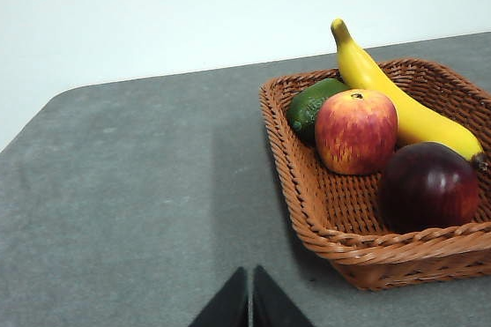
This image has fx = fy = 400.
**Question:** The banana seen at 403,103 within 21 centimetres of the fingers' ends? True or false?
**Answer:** False

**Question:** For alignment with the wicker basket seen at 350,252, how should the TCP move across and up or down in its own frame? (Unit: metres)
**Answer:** Right: 0.051 metres, down: 0.037 metres

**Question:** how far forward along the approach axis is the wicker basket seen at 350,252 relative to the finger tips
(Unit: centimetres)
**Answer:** 7.9 centimetres

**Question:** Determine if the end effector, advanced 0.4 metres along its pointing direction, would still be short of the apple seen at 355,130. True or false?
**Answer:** False

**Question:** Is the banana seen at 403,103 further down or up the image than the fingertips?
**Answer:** Up

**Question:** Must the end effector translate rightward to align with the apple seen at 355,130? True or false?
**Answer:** True

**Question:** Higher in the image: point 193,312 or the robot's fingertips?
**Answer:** The robot's fingertips

